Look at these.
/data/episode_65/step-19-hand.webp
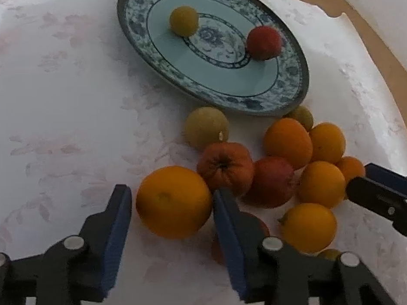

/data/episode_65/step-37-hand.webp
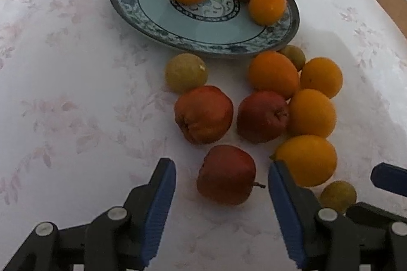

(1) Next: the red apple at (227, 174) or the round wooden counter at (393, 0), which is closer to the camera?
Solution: The red apple.
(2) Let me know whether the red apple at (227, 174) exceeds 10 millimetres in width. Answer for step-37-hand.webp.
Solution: Yes.
